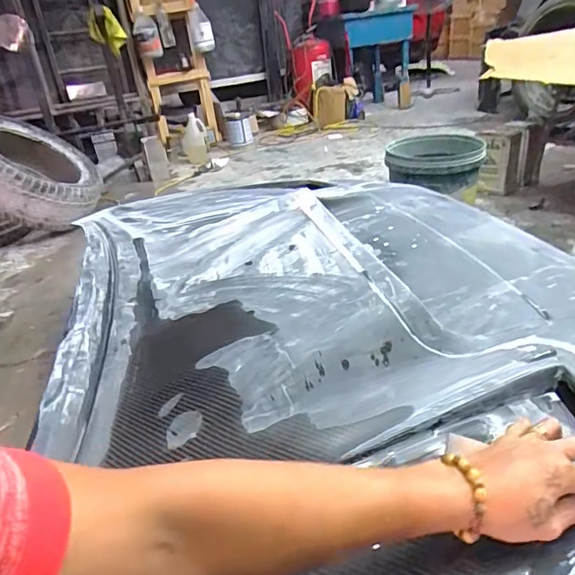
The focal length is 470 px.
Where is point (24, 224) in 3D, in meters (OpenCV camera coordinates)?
(-1.086, -0.262, 1.938)

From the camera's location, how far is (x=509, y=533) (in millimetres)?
375

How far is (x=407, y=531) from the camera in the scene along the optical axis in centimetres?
35.0

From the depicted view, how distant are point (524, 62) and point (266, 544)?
1859 mm

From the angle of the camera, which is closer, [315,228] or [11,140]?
[315,228]

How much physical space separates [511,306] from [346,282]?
0.247 meters

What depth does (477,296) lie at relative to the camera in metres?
0.720

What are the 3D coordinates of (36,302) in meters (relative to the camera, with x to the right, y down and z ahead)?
(-0.845, 0.049, 1.575)

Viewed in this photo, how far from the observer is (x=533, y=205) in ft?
5.801

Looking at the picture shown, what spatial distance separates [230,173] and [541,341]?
7.680 ft

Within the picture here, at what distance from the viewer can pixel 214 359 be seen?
2.051 feet

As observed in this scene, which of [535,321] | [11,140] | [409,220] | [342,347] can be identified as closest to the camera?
[342,347]

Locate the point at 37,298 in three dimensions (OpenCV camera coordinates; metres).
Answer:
(-0.854, 0.036, 1.601)

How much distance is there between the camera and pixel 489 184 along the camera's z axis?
6.374 ft

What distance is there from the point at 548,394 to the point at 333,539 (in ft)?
1.143

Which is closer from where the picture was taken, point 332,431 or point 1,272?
point 332,431

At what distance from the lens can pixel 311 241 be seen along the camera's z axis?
806mm

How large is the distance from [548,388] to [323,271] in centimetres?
32.9

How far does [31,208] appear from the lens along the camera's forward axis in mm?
1890

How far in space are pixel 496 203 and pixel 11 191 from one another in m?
1.892

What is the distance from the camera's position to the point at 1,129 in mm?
1993

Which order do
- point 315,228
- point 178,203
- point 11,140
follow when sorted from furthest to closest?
point 11,140 → point 178,203 → point 315,228

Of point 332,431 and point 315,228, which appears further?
point 315,228
